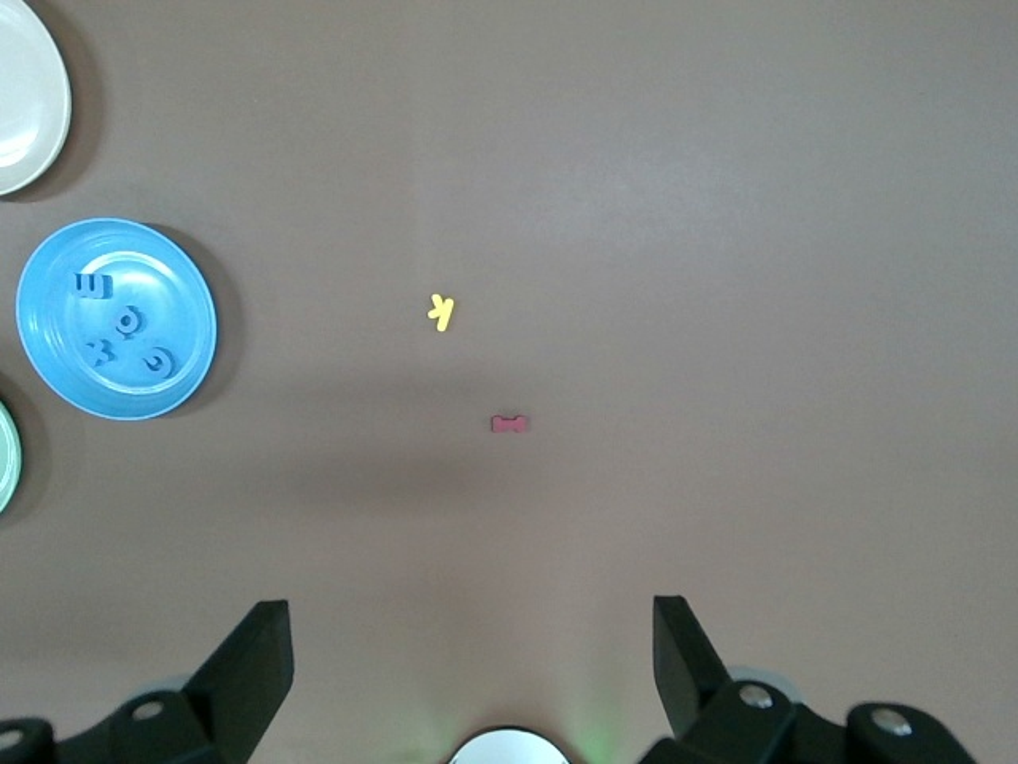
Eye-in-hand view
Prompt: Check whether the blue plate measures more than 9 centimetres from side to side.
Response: Yep.

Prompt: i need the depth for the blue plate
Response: 60.7 centimetres.

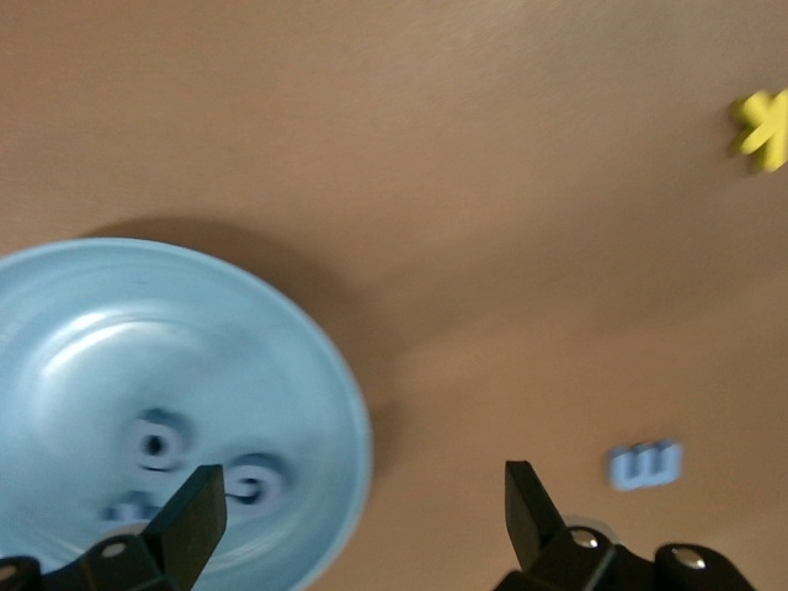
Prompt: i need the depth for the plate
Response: 21.4 centimetres.

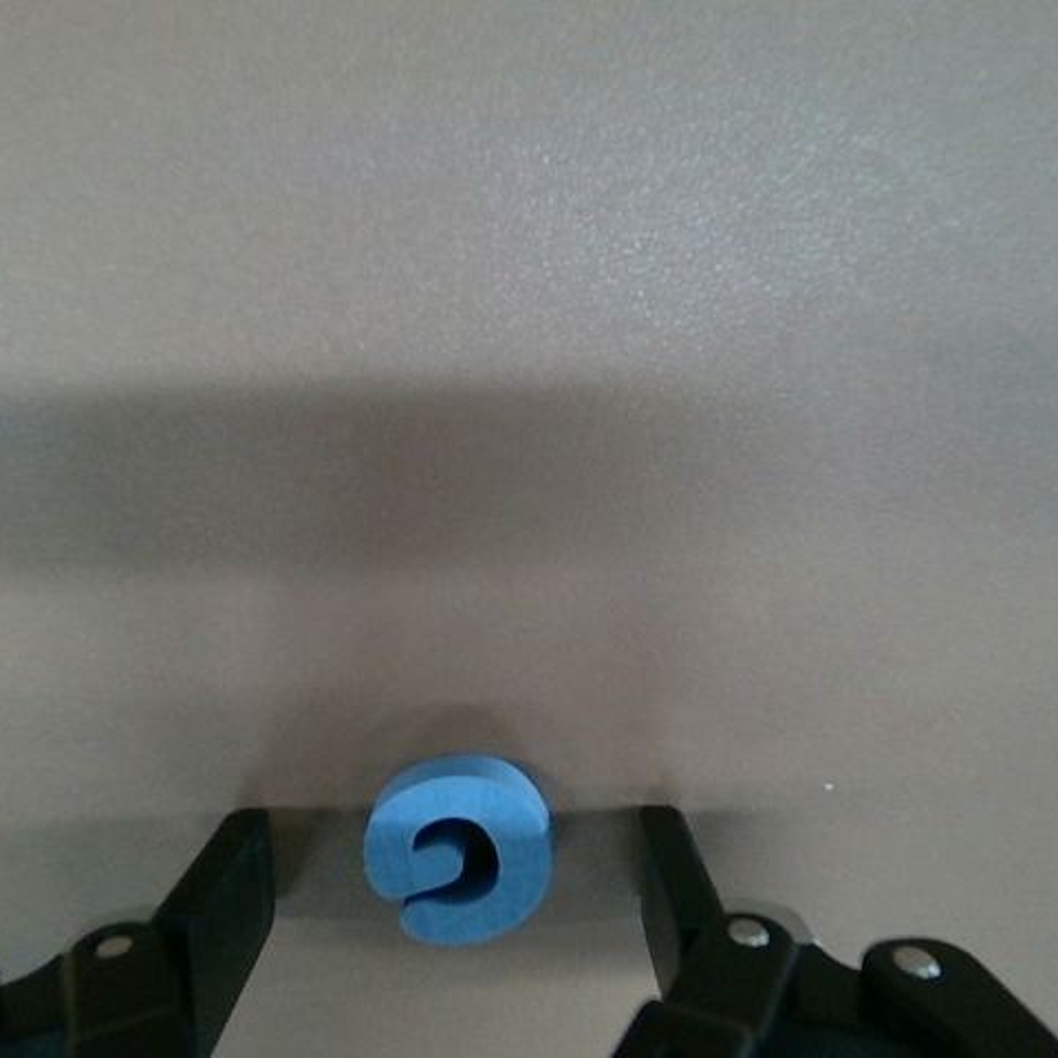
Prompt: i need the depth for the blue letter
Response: 14.3 centimetres.

